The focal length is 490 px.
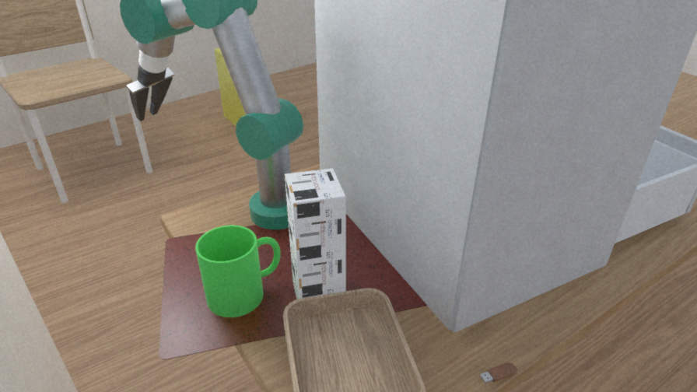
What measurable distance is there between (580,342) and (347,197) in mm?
1035

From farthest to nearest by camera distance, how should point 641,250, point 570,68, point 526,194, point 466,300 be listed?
point 641,250 > point 466,300 > point 526,194 > point 570,68

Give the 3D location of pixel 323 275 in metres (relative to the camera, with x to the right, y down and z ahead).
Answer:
(-0.034, 0.110, 0.680)

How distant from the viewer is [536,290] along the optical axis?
742mm

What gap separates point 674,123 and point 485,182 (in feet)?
3.327

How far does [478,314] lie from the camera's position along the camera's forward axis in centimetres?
69.6

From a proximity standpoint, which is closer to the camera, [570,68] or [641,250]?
[570,68]

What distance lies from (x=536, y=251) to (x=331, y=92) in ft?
1.381

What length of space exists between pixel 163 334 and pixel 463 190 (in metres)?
0.453

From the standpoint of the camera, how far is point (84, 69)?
2195mm

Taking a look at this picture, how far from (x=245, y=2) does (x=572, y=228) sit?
1.928 ft

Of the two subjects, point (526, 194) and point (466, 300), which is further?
point (466, 300)

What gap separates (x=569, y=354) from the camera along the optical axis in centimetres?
147.0

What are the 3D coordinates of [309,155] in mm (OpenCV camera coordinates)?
(-199, -203, 2491)

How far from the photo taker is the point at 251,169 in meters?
2.377

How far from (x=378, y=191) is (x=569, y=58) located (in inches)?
13.85

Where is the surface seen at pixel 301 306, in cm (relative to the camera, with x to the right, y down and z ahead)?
(-6.6, 15.6, 69.2)

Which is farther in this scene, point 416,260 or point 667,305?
point 667,305

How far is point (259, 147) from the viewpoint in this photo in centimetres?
80.0

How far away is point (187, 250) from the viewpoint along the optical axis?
32.90 inches

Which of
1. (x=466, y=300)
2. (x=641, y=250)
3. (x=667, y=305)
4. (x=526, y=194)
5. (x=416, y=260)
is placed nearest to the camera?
(x=526, y=194)

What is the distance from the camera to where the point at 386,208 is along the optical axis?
77.4 cm

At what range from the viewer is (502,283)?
685 millimetres
